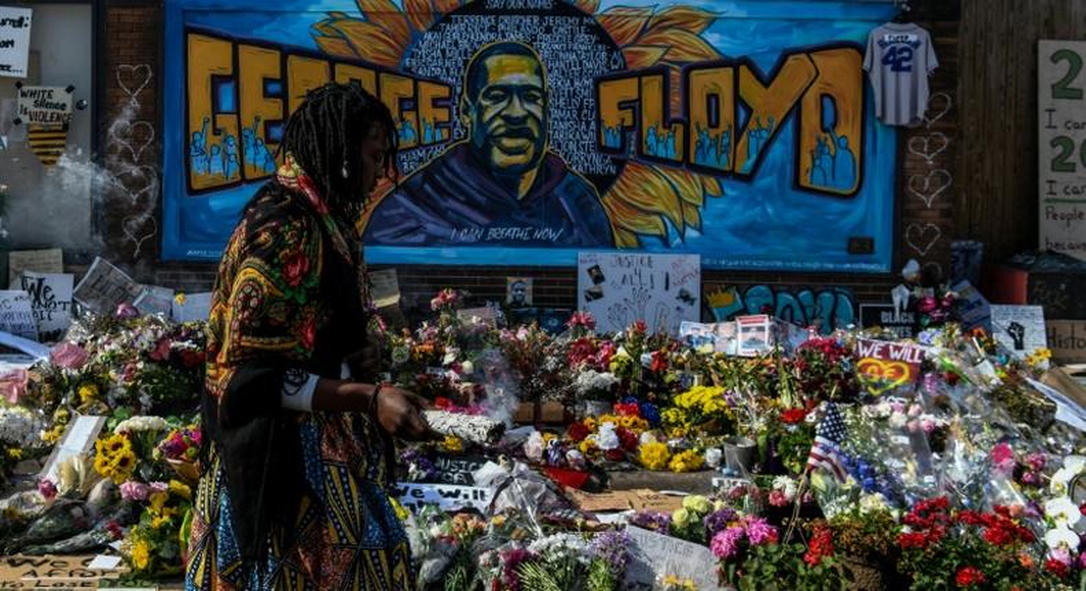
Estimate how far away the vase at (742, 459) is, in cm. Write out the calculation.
Edges: (742, 436), (742, 477)
Actual size ≈ 24.2 cm
Size in the image = 477 - 436 = 41 px
Focal length ≈ 1180 px
Depth = focal length × actual size / size in the image = 1180 × 24.2 / 41 = 696.5 cm
